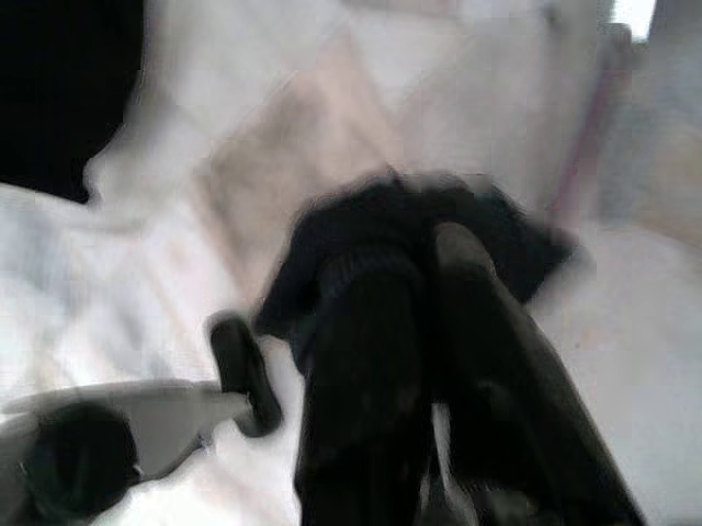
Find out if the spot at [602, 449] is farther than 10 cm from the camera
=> Nope
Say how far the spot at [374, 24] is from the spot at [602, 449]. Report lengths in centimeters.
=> 71.3 cm
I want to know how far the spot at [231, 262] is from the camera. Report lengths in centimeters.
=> 69.0 cm
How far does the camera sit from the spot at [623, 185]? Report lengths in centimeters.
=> 59.2 cm
